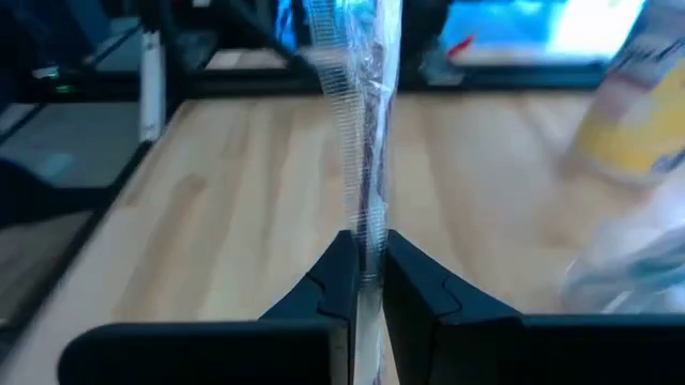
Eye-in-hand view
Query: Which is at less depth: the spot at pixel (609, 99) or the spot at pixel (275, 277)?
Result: the spot at pixel (275, 277)
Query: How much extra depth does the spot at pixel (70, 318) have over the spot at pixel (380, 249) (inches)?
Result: 8 in
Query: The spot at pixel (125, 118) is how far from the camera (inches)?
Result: 21 in
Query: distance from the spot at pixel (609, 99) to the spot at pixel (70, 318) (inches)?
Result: 22 in
